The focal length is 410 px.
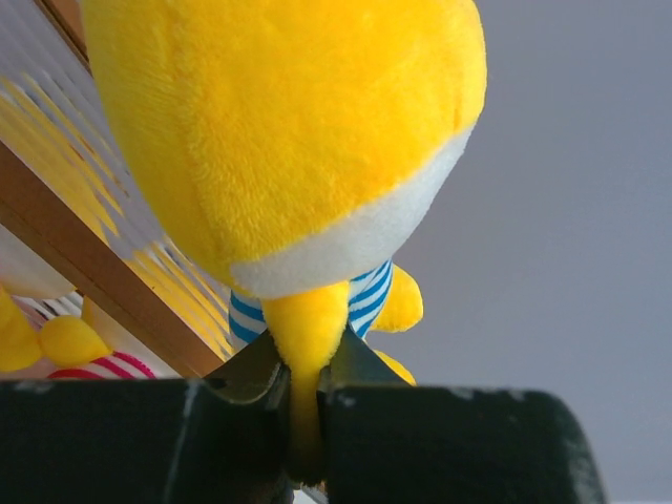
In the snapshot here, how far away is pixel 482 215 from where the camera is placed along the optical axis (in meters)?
0.383

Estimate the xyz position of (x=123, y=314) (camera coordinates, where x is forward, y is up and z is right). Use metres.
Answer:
(0.176, -0.025, -0.091)

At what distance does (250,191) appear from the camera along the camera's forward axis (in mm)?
79

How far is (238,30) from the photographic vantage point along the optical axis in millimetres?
74

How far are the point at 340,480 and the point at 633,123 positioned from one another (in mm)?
401

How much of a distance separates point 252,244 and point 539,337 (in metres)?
0.507

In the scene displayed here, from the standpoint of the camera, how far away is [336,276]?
91mm

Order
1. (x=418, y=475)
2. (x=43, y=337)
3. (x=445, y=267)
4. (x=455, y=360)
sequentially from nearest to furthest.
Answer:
(x=418, y=475) → (x=43, y=337) → (x=445, y=267) → (x=455, y=360)

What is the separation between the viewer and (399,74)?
0.261 ft

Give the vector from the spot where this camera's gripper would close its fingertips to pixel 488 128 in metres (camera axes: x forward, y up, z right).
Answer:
(0.179, 0.120, 0.129)

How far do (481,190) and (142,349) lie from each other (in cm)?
29.8

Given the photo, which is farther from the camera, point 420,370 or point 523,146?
point 420,370

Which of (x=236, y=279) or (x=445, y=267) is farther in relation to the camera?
(x=445, y=267)

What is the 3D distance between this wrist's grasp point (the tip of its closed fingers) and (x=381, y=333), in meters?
0.379

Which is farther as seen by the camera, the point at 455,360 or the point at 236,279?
the point at 455,360

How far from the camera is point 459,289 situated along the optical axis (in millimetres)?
448

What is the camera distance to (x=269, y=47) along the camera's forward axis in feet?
0.245

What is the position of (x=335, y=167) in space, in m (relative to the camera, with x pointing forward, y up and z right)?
(0.079, 0.017, 0.000)

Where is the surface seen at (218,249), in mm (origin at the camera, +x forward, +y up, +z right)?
(82, 1, -23)

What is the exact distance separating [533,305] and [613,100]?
229mm

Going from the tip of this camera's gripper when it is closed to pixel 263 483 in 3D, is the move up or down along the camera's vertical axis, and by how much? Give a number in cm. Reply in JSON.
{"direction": "down", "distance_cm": 1.9}

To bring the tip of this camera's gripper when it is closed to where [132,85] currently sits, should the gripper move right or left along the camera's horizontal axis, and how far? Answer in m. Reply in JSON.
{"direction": "left", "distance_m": 0.033}

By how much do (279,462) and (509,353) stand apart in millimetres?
519

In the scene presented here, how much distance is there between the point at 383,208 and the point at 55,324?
0.221 metres

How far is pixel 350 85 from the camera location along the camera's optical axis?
0.077m

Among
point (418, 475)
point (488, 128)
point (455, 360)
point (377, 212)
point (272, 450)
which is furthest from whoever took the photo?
point (455, 360)

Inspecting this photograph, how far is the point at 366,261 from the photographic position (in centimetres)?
9.2
